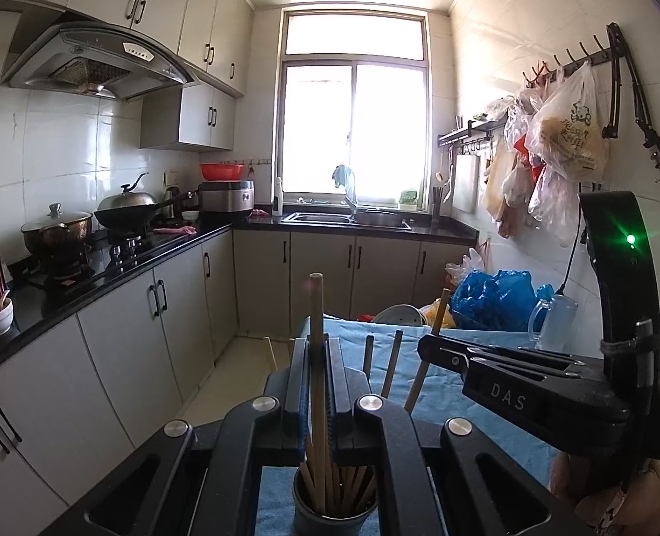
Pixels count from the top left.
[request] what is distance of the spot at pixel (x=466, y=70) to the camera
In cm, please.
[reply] That's 143.1 centimetres.
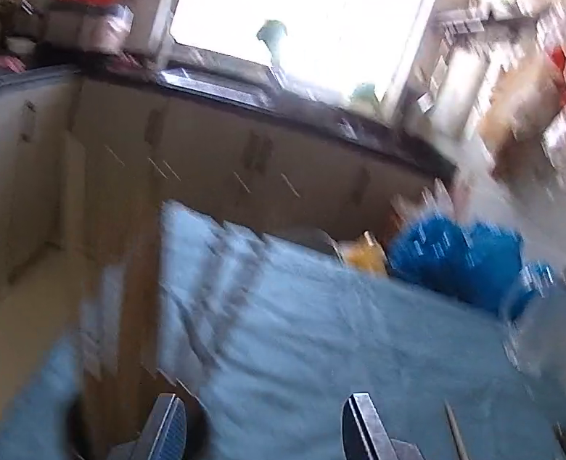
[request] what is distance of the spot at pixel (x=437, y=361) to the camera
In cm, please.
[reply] That's 54.6 centimetres.
